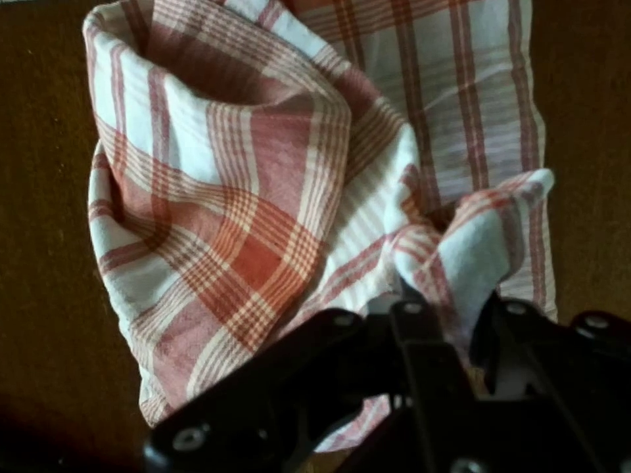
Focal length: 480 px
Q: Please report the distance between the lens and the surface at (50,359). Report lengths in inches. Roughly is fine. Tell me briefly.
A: 15in.
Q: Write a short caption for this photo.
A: Gripper pinching a plaid cloth
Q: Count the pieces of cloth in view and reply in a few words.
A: One piece of cloth
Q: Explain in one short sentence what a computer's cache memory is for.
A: It keeps frequently used data close to the processor so it can be accessed faster.
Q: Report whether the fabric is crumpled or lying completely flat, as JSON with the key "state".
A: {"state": "crumpled"}
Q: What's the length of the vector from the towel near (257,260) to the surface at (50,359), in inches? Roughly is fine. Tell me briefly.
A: I get 9in.
